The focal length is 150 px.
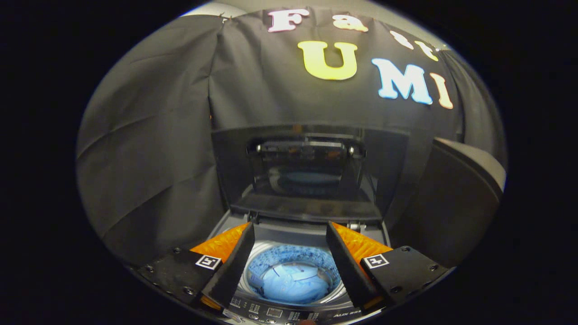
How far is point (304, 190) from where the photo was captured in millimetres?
294

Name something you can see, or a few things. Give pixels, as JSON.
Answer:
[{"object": "round drum", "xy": [293, 275]}, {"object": "top-loading washing machine", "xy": [289, 231]}, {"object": "control panel", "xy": [289, 313]}]

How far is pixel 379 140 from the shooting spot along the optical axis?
0.209m

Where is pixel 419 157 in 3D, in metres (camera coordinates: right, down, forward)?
(0.766, -0.079, 0.652)

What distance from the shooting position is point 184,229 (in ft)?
1.728

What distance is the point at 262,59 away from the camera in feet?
1.790

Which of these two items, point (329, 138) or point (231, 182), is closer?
point (329, 138)

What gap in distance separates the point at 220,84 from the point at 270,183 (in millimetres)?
664

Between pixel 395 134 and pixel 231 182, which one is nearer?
pixel 395 134

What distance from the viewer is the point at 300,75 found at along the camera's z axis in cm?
60.4

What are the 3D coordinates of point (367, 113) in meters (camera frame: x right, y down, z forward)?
(0.385, -0.328, 0.649)

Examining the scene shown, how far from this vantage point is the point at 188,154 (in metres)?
0.549

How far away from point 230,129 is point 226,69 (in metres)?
0.623

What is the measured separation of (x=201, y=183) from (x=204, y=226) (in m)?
0.280

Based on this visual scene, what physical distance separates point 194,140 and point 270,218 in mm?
543

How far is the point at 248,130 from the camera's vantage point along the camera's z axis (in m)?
0.246

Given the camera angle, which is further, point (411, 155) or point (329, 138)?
point (411, 155)

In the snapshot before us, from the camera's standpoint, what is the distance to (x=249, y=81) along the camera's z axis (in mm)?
590
